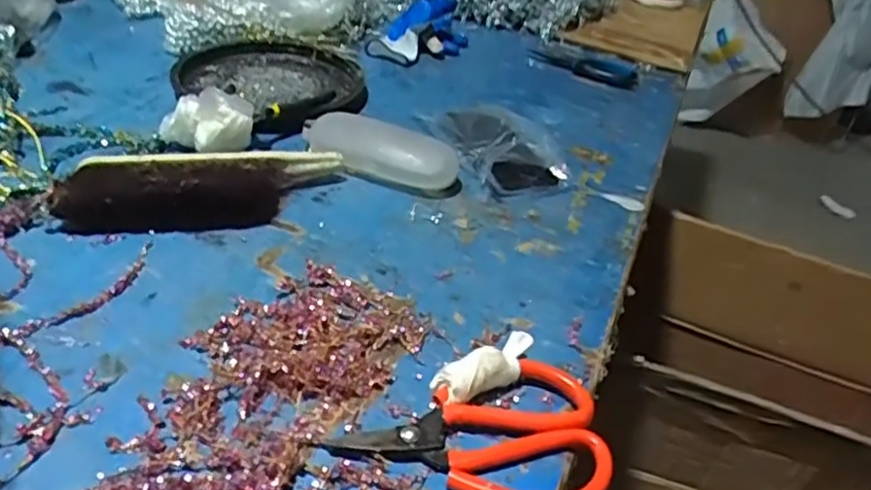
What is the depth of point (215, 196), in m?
0.576
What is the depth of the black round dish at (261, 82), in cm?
82.8
